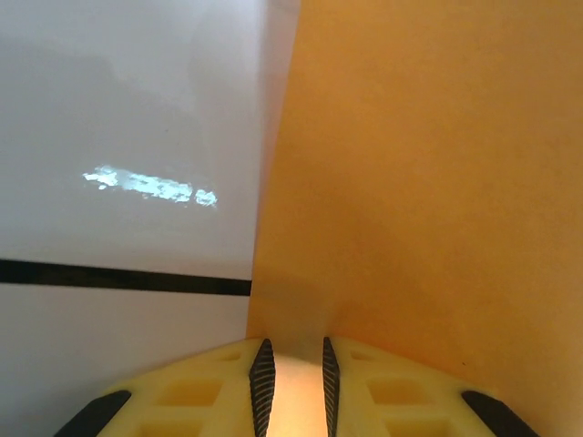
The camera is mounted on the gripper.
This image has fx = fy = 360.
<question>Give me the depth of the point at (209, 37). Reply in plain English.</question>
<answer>Somewhere near 6.7 cm.</answer>
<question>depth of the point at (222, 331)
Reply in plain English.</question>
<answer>It's about 8.4 cm away.</answer>
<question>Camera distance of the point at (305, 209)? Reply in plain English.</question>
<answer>Roughly 8.7 cm.</answer>
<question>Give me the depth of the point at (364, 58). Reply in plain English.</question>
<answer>It's about 8.0 cm away.</answer>
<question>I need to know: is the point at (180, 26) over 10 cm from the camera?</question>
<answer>No</answer>
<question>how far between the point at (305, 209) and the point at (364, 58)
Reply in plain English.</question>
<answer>The distance is about 3.7 cm.</answer>
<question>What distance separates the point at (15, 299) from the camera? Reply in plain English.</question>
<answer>About 5.8 cm from the camera.</answer>
